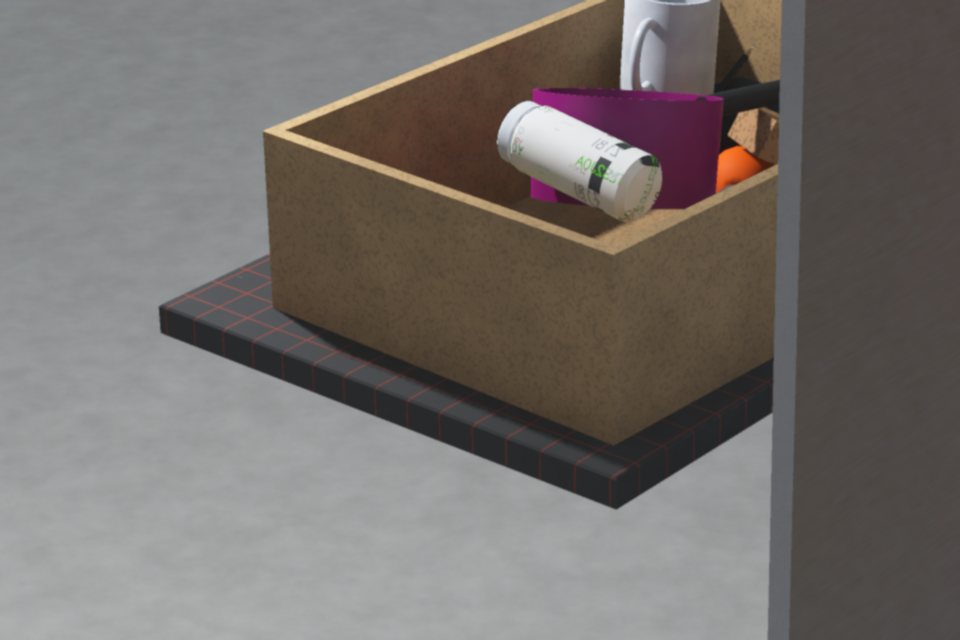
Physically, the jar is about 0.15m in length.
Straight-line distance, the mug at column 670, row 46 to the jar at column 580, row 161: 0.31m.
